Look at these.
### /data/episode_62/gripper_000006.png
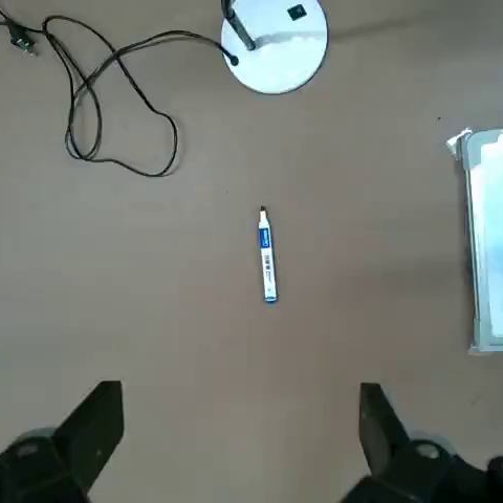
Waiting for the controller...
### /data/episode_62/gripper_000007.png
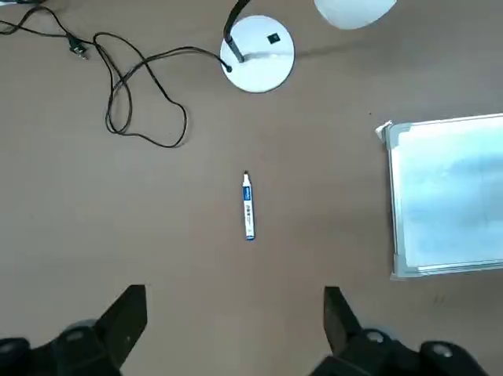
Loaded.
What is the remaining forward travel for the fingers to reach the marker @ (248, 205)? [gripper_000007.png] 0.443 m
